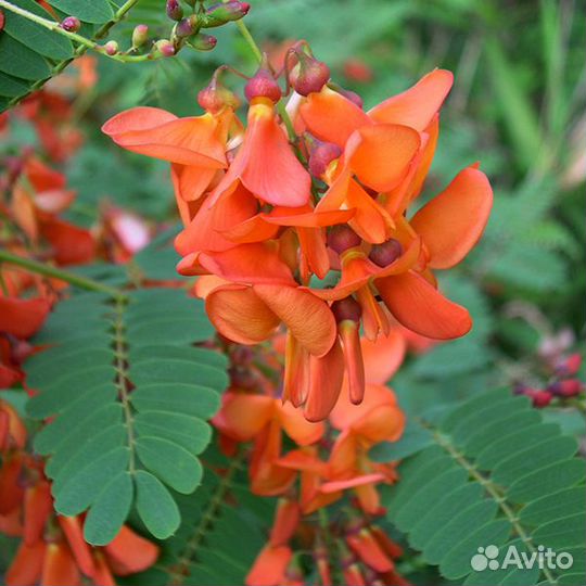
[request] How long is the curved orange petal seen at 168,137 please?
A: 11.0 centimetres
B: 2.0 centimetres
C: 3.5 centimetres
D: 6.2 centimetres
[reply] B
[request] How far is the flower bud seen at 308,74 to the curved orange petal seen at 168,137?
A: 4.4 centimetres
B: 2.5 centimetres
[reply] B
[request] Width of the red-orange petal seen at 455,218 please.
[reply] 1.0 centimetres
